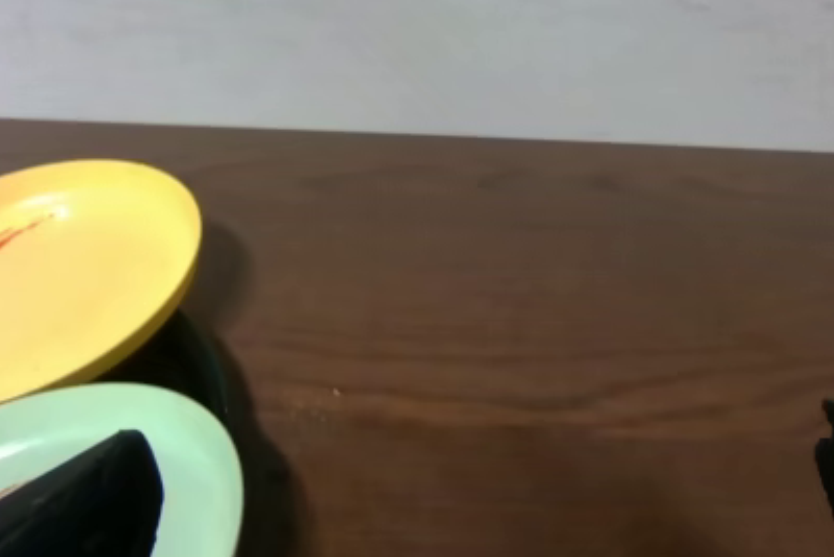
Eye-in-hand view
> I want to know how far the yellow plate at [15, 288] is from the camera. In centimeters, please. Reply in plain English.
The depth is 36.0 cm.
> What's the horizontal offset of the yellow plate from the tool tip in this view in centimeters? Reply in plain English.
About 24.7 cm left, I think.
